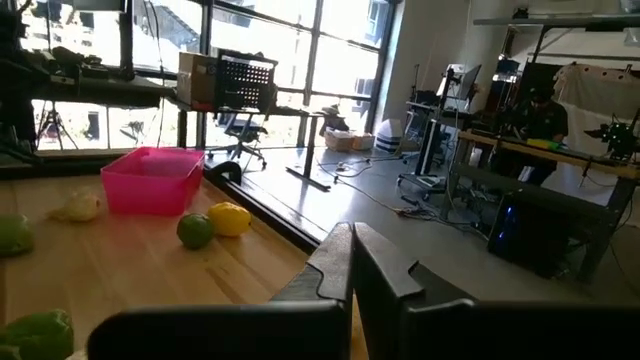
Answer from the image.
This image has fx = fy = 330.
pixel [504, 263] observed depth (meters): 2.48
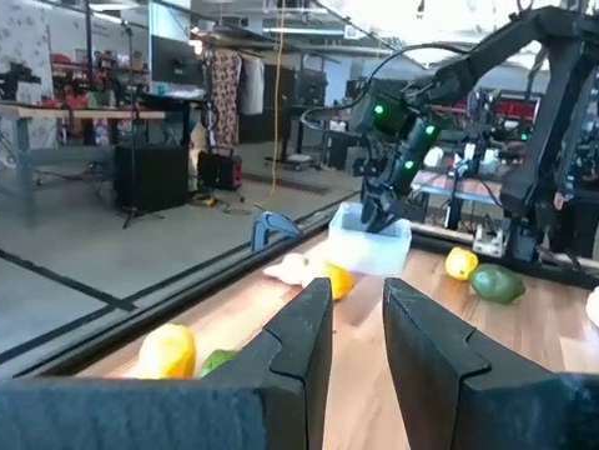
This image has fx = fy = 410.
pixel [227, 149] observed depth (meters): 4.65
